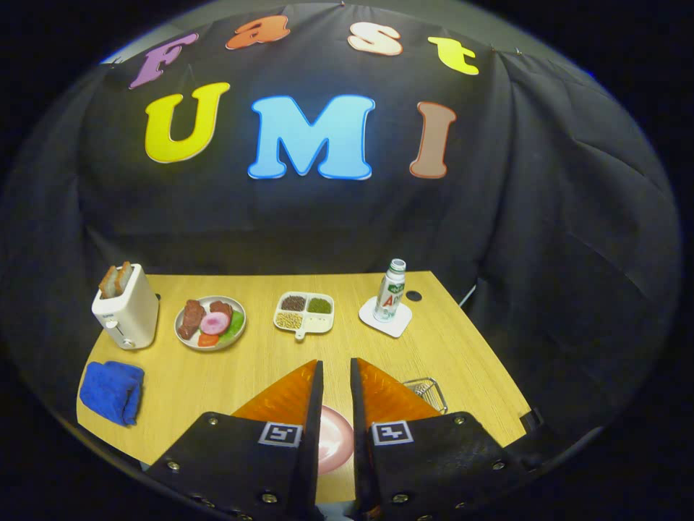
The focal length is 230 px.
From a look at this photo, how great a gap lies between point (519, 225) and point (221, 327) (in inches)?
39.18

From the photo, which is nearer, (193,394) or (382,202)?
(193,394)

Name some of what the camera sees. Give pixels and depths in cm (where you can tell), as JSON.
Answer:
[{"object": "wooden table", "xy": [277, 362], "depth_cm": 44.8}, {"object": "white toaster", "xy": [126, 309]}, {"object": "pink plate", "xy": [335, 437], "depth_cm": 28.8}, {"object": "bottle", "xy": [390, 290], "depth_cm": 55.8}, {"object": "wire cutlery holder", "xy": [429, 391]}, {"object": "blue cloth", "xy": [111, 391]}]

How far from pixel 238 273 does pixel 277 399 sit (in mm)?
701

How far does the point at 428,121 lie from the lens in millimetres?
553

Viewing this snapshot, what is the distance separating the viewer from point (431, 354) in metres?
0.521

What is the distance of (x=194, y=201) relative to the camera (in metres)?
0.542

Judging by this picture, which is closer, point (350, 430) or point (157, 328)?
point (350, 430)

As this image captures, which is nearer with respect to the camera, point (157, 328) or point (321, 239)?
point (157, 328)

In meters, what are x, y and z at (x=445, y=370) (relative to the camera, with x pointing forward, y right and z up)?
(0.471, 0.243, -0.304)

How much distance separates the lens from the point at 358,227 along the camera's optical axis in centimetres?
71.1

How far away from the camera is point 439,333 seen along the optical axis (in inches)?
23.36

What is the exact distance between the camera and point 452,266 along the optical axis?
0.875m

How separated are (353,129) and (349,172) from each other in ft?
0.479

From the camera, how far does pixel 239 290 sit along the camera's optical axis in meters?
0.655

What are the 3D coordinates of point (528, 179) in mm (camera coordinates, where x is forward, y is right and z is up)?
(587, 650, 337)

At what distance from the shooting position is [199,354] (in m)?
0.415

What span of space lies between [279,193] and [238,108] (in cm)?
31.9
